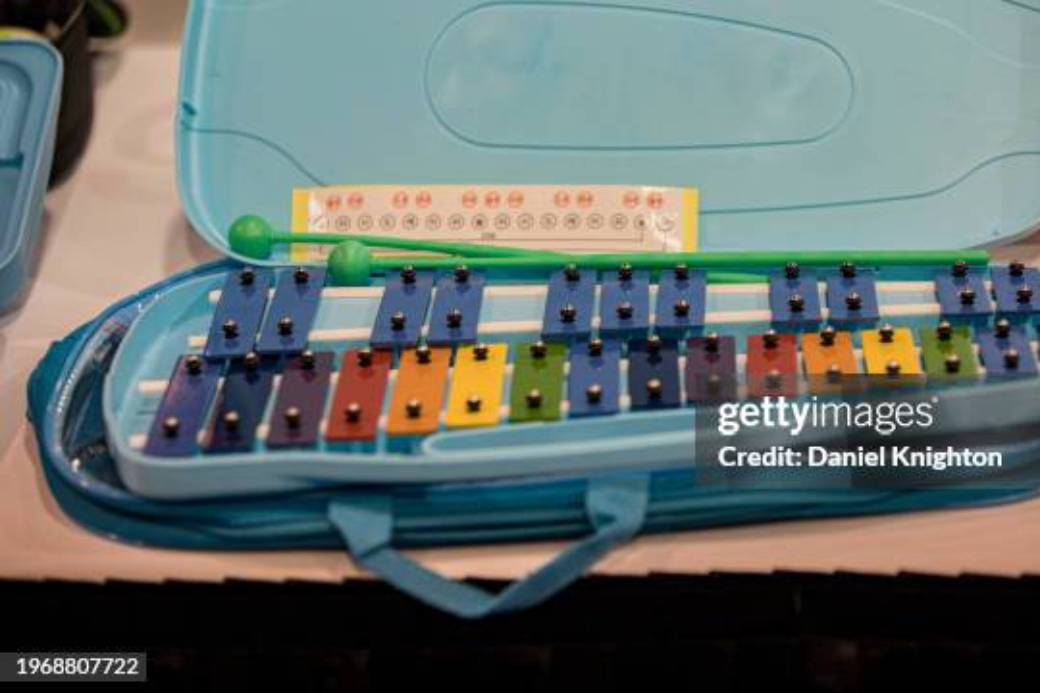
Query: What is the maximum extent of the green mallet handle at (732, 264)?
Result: 0.323m
